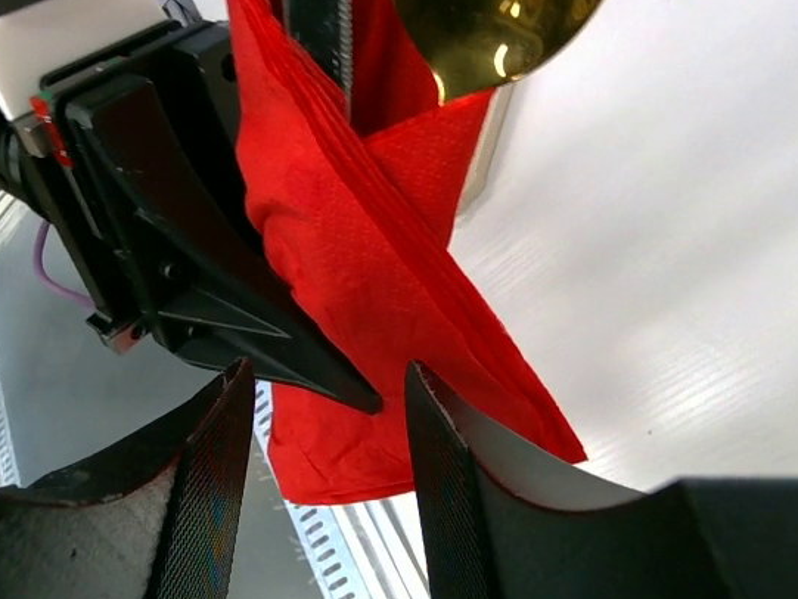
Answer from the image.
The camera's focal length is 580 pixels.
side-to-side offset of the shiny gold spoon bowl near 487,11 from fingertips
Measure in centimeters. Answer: 3 right
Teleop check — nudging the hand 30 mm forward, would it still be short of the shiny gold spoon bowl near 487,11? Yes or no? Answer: no
